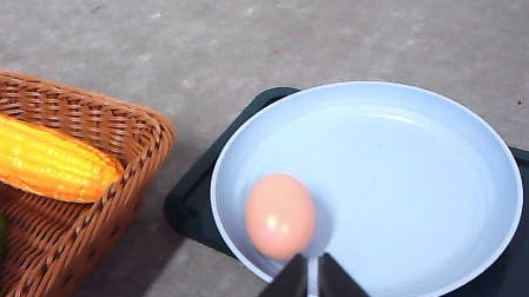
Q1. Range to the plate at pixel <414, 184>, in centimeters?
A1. 36.8

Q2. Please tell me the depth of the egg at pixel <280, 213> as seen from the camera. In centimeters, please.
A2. 31.1

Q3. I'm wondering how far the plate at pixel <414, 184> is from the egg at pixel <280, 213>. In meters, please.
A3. 0.106

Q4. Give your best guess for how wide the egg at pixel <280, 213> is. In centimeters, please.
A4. 4.1

